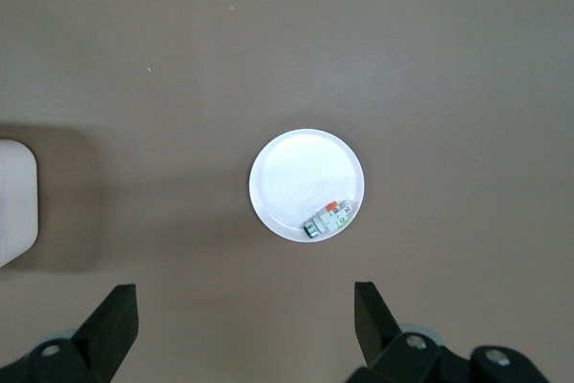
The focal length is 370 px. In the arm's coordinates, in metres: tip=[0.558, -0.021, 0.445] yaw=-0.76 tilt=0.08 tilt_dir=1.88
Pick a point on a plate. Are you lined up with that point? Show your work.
Plate: at (305, 170)
Spot straight below the gripper: (279, 170)
Offset right in the image ≈ 0.042 m
Offset up in the image ≈ -0.002 m
Image right, in the arm's axes = (cos(yaw), sin(yaw)) = (cos(-0.76), sin(-0.76)) = (0.725, -0.689)
Image up, in the arm's axes = (-sin(yaw), cos(yaw)) = (0.689, 0.725)
Move = offset right · image right + offset up · image up = 0.042 · (0.725, -0.689) + (-0.002) · (0.689, 0.725) = (0.029, -0.030) m
Target = tip + move = (0.558, -0.021) + (0.029, -0.030) = (0.587, -0.051) m
Distance to move = √(0.029² + (-0.030)²) = 0.042 m
Lined up (within 0.02 m)? 0.042 ≥ 0.02, so no
